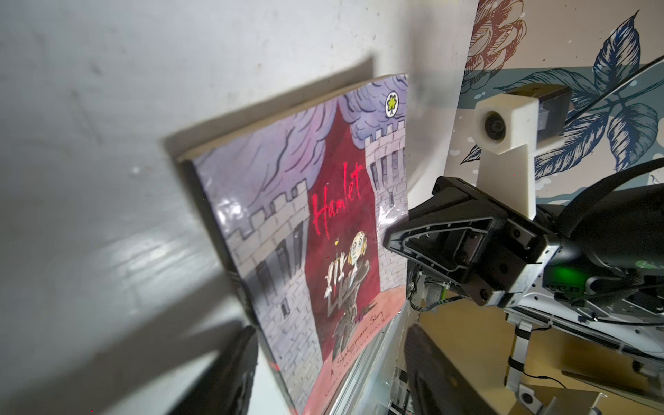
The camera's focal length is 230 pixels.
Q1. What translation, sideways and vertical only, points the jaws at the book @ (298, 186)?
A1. To point right at the book @ (298, 186), I need to shift 1.2 cm to the left and 4.9 cm up.

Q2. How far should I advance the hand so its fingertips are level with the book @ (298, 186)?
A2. Projected onto the approach axis, the distance from the fingertips to the book @ (298, 186) comes to 2.9 cm.

